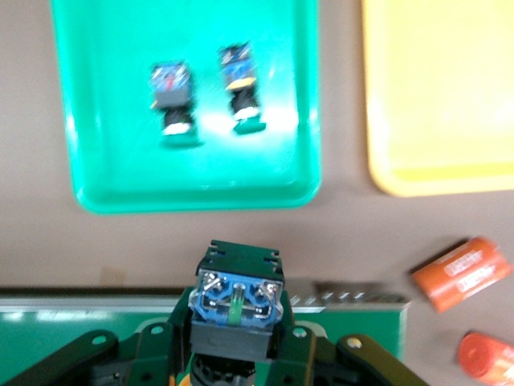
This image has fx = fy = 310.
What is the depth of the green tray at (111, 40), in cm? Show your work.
Physical size ≈ 25.0 cm
Opposite edges: (63, 106), (318, 102)
Size in the image = sqrt((318 - 63)^2 + (106 - 102)^2) = 255 px
Depth = focal length * physical size / size in the image = 310 * 25.0 / 255 = 30.4 cm
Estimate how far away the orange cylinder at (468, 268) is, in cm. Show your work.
Physical size ≈ 8.4 cm
Opposite edges: (426, 294), (500, 250)
Size in the image = sqrt((500 - 426)^2 + (294 - 250)^2) = 86 px
Depth = focal length * physical size / size in the image = 310 * 8.4 / 86 = 30.3 cm
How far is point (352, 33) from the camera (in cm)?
31.1
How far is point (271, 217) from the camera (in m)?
0.340
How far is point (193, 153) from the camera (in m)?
0.332
